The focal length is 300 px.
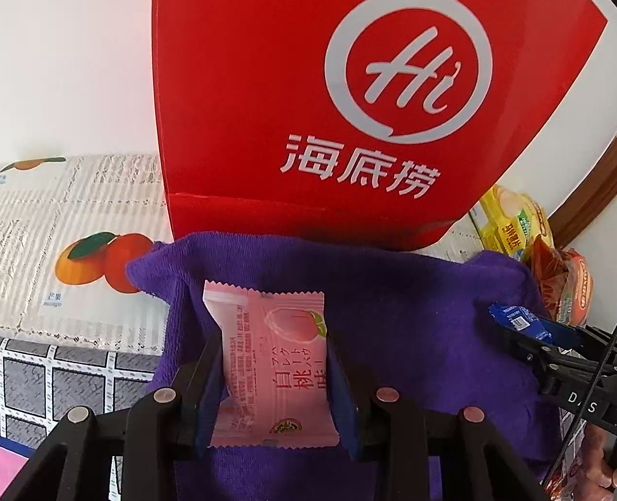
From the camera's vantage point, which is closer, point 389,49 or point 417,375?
point 389,49

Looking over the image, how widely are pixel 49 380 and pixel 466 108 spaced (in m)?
0.282

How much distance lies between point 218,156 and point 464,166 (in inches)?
5.78

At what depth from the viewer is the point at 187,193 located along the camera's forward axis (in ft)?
0.543

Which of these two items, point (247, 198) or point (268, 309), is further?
point (247, 198)

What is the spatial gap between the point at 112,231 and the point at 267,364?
170 millimetres

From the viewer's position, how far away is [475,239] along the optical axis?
321 millimetres

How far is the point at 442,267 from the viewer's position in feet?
0.718

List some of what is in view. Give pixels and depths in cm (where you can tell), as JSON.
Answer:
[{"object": "fruit-print cloth", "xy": [39, 238], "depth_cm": 16.2}, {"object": "red paper shopping bag", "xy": [280, 97], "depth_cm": 11.9}, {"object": "purple towel", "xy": [400, 314], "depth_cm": 21.2}, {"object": "grid-patterned mat", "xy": [14, 386]}, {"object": "pink peach snack packet", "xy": [274, 365], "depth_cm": 10.2}]

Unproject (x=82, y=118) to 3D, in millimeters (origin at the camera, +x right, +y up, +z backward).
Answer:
(-200, 125, -191)

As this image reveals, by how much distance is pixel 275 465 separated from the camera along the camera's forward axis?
13.5 cm

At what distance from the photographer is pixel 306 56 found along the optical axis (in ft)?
0.334

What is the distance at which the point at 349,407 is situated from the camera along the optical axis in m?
0.074

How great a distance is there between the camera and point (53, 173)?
0.644ft

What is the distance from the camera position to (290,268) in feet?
0.603

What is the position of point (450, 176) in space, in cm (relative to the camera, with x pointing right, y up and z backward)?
(9.2, 4.7, -17.1)

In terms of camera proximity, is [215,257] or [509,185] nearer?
[215,257]

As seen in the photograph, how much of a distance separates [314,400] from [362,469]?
100mm
